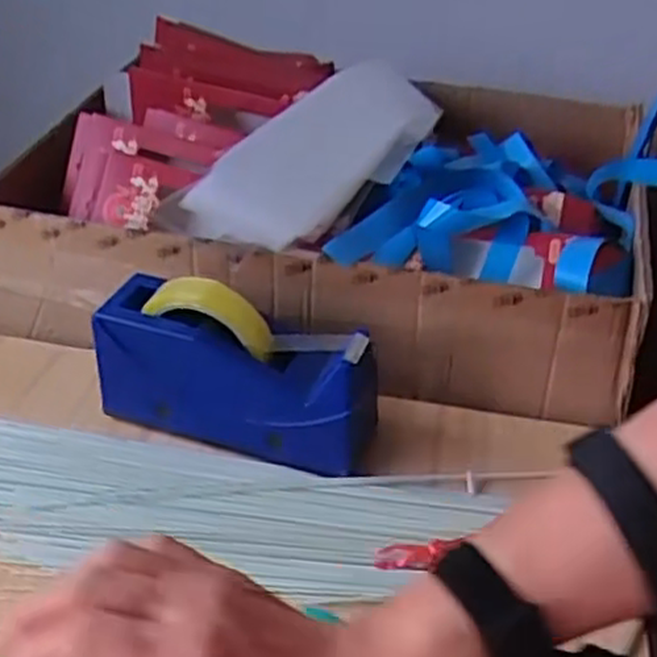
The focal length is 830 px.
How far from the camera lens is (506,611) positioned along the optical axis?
1.044 feet

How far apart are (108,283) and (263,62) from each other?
0.429 m

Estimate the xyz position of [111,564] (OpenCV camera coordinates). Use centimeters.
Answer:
(-8.6, 9.3, 32.6)

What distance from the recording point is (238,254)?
0.662 meters

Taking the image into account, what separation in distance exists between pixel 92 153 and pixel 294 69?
35.1 centimetres

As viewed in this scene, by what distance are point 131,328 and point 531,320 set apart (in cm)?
29.7

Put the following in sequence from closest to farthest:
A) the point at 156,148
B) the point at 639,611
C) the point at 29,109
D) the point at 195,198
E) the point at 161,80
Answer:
the point at 639,611 < the point at 195,198 < the point at 156,148 < the point at 161,80 < the point at 29,109

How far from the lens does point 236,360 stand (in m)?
0.575

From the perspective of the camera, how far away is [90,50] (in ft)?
3.866

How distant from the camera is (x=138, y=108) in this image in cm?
92.0

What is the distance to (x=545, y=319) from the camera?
623 millimetres

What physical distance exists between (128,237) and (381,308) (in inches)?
8.58

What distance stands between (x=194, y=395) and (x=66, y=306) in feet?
0.726

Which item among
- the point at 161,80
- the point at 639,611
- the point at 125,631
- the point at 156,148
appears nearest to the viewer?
the point at 125,631

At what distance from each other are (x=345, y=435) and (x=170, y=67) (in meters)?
0.588

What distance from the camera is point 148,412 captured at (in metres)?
0.617

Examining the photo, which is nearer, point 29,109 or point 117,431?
point 117,431

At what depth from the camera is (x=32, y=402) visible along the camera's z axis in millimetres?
665

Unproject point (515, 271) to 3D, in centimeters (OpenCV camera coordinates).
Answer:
(15.6, -4.7, 69.0)

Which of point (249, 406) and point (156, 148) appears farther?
point (156, 148)

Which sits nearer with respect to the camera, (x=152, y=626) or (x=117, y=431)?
(x=152, y=626)

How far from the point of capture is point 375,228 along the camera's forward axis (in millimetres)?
677

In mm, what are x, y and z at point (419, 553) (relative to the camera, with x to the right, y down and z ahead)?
(58, 144, 526)
